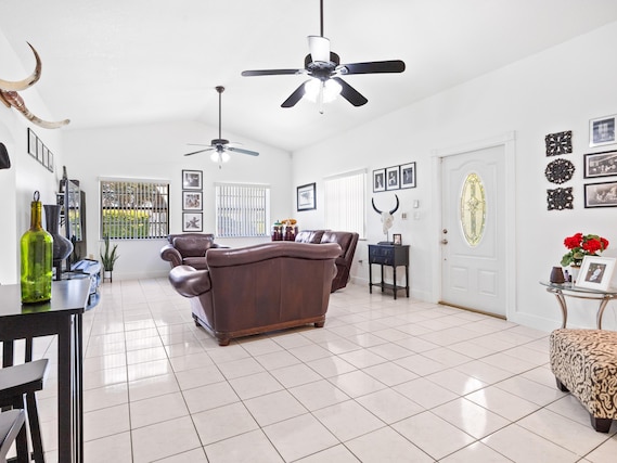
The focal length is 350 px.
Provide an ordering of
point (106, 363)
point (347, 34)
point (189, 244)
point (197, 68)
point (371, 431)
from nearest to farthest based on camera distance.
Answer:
point (371, 431)
point (106, 363)
point (347, 34)
point (197, 68)
point (189, 244)

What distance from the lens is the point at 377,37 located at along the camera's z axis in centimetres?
378

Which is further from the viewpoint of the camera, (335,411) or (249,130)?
(249,130)

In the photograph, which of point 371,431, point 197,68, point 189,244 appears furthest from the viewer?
point 189,244

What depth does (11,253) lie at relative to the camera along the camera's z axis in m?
3.24

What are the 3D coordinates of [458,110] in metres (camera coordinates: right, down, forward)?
(1.93, -1.57, 4.65)

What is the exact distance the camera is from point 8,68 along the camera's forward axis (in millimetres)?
3140

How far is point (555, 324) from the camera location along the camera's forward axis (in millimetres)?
3680

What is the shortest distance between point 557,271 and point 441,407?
194cm

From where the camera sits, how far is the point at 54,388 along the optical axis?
245 centimetres

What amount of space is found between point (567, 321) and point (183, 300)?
4.68 m

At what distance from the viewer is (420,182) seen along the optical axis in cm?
525

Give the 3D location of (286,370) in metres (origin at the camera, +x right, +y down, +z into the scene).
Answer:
(-0.17, 1.09, 2.76)

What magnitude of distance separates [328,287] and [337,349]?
81cm

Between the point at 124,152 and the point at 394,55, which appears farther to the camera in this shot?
the point at 124,152

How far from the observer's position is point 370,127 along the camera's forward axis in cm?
616

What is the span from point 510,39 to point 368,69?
1.84 m

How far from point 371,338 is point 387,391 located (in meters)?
1.10

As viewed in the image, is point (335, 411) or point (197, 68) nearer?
point (335, 411)

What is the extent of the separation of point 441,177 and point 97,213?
20.8ft

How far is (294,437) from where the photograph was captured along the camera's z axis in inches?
74.8

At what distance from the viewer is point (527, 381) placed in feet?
8.56

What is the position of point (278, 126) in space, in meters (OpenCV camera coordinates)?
(-0.62, -2.13, 7.12)
